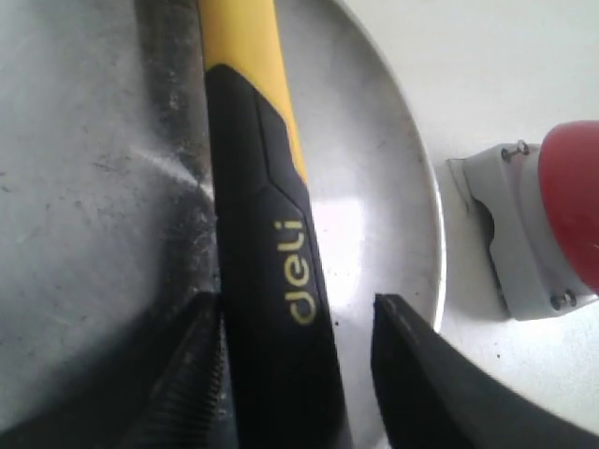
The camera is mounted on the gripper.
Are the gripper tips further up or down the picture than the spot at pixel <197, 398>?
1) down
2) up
2)
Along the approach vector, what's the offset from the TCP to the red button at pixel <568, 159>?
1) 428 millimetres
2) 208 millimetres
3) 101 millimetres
3)
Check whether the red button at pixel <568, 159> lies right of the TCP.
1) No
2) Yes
2)
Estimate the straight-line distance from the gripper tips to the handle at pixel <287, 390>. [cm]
1.8 centimetres.
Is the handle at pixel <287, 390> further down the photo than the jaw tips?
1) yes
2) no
1)
